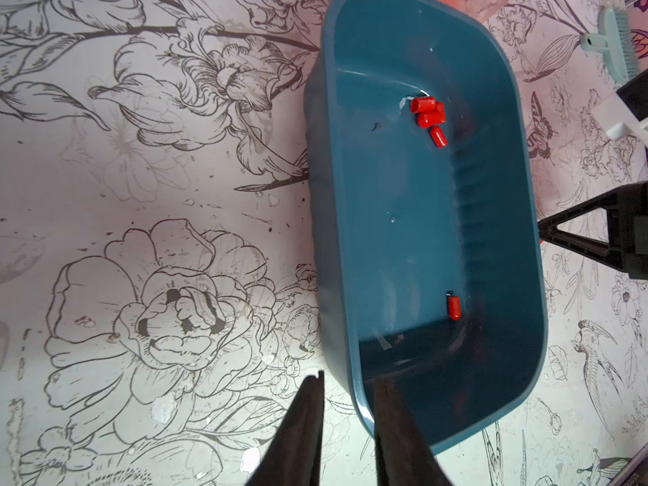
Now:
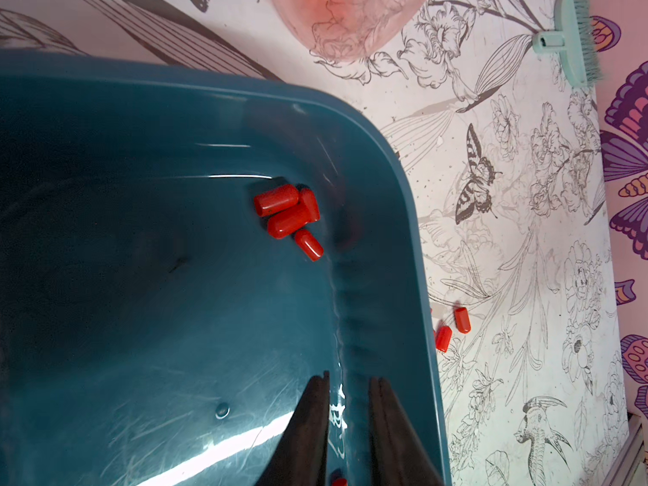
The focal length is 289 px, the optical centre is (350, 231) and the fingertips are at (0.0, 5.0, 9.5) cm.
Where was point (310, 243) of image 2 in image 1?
[439, 135]
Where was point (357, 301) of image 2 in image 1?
[469, 173]
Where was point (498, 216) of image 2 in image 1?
[555, 164]
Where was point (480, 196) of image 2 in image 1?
[542, 145]
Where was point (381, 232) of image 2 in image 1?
[496, 115]
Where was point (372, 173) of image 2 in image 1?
[491, 67]
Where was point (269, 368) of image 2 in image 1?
[418, 206]
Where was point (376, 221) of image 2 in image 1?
[488, 111]
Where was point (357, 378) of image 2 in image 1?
[468, 228]
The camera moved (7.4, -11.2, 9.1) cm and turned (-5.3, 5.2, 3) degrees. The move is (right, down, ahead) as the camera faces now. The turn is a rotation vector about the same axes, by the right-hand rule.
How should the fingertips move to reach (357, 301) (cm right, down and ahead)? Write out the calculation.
Match in image 1: (469, 173)
Lens distortion: small
Without the rotation = (469, 173) rotated by (5.3, -5.2, -3) degrees = (438, 141)
Disparity in y = 141 - 301 = -160 px
Pixels from centre = 141 - 231 = -90 px
Depth = (focal length · move down - pixels from centre · move ahead) / disparity = (289 · (-11.2) - (-90) · 9.1) / (-160) = (-3236.8 - (-819)) / (-160) = -2417.8 / (-160) = 15.1 cm
Right of the camera ≈ 0.3 cm
Down from the camera ≈ 3.5 cm
Offset = (right, down, depth) - fingertips = (0.3, 3.5, 15.1) - (0.0, 5.0, 9.5) = (0.3, -1.5, 5.6) cm
If I closed now, would that point be between the fingertips? no
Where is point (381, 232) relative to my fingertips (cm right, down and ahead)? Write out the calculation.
Match in image 1: (496, 115)
Lens distortion: small
Without the rotation = (496, 115) rotated by (5.3, -5.2, -3) degrees = (463, 81)
Disparity in y = 81 - 232 = -151 px
Pixels from centre = 81 - 231 = -150 px
Depth = (focal length · move down - pixels from centre · move ahead) / disparity = (289 · (-11.2) - (-150) · 9.1) / (-151) = (-3236.8 - (-1365)) / (-151) = -1871.8 / (-151) = 12.4 cm
Right of the camera = (x - centre x) · depth / focal length = (381 - 350) · 12.4 / 289 = 1.3 cm
Down from the camera = (y - centre y) · depth / focal length = (232 - 231) · 12.4 / 289 = 0.0 cm
Offset = (right, down, depth) - fingertips = (1.3, 0.0, 12.4) - (0.0, 5.0, 9.5) = (1.3, -5.0, 2.9) cm
If I closed now, would that point be between the fingertips? no
